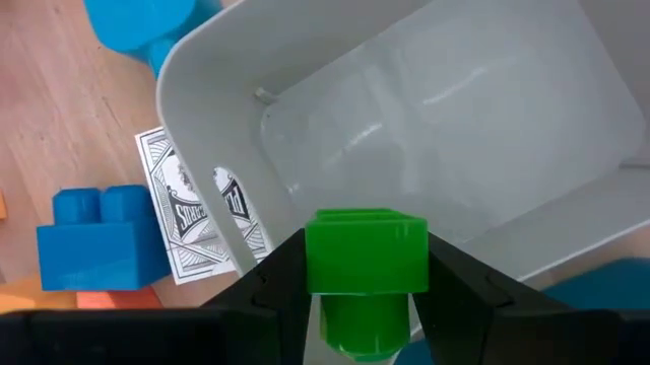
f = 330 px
> Would you say the point at x=597, y=281 or the small green plastic brick at pixel x=367, y=266 is farther from the camera?
It would be the point at x=597, y=281.
> Need depth of the blue plastic brick at pixel x=102, y=248 from the camera.
18.0 cm.
> Which is closest to the camera between the point at x=312, y=48 and the point at x=71, y=172?
The point at x=312, y=48 is closer to the camera.
> Tell me which of the point at x=200, y=71 and the open white rectangular plastic bin at pixel x=427, y=132 is more distant from the lens.
It would be the open white rectangular plastic bin at pixel x=427, y=132.
> Which is nearer in depth, the point at x=321, y=52 or the point at x=254, y=280?
Looks like the point at x=254, y=280.
> How distant is the blue plastic brick at pixel x=102, y=248 from the open white rectangular plastic bin at pixel x=427, y=132?
Straight line: 18.9 cm.
> Camera distance of the point at x=391, y=329?
Approximately 8.8 cm.
